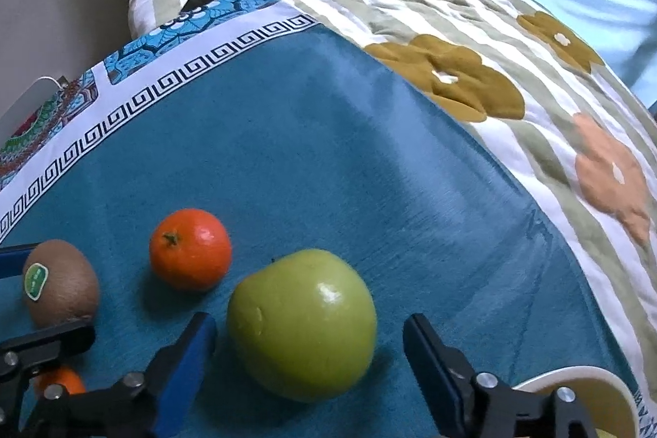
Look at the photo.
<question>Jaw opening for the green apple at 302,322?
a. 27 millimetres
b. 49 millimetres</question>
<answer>b</answer>
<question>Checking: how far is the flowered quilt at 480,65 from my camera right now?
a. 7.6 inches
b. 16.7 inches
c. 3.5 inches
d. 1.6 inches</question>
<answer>b</answer>
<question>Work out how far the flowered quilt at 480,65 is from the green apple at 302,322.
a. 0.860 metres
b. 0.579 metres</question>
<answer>b</answer>
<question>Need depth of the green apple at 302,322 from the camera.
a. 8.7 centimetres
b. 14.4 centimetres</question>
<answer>a</answer>
